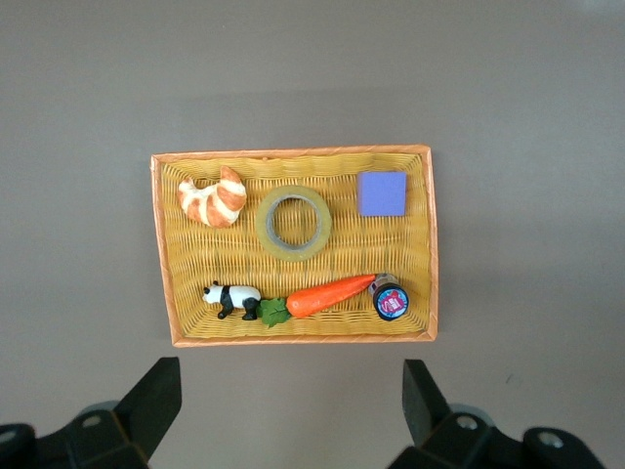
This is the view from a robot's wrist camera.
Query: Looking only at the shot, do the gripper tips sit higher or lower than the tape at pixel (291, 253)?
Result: lower
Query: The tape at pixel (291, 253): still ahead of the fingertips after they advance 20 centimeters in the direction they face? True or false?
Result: true
